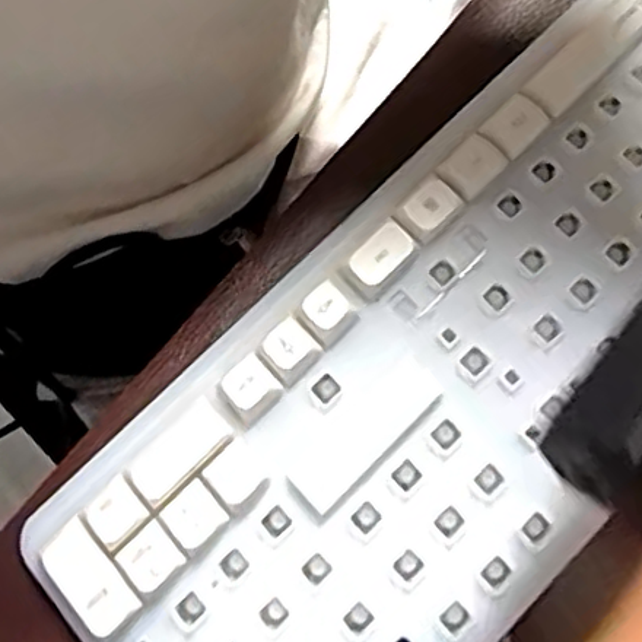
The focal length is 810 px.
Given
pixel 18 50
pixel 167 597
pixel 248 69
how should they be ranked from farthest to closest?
pixel 248 69
pixel 167 597
pixel 18 50

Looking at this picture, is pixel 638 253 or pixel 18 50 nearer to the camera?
pixel 18 50

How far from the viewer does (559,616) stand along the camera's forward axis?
0.947 feet

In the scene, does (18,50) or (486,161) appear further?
(486,161)

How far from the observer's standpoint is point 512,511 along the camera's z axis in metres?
0.291

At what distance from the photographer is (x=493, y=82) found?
1.011 feet

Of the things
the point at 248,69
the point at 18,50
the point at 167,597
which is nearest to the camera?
the point at 18,50

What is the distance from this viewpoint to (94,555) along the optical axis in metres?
0.283

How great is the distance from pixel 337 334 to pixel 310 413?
2.9cm

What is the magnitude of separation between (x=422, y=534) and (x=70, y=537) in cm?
11.6

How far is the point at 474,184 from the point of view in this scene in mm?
299

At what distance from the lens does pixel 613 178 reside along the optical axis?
1.006 ft

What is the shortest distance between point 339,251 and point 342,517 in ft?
0.292

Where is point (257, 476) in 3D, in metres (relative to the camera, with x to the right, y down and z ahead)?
(-0.022, 0.049, 0.289)

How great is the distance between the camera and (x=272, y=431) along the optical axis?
29.3 cm

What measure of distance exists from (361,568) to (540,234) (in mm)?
130

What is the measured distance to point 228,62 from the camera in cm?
31.4

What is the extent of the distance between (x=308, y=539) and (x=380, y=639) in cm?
3.6

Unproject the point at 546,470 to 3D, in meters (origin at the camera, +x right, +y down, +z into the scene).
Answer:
(0.073, 0.046, 0.291)

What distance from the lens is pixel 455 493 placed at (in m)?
0.292

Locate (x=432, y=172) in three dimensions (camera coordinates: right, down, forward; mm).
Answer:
(41, -56, 300)

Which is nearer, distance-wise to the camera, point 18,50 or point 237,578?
point 18,50

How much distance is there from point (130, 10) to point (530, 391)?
7.38 inches
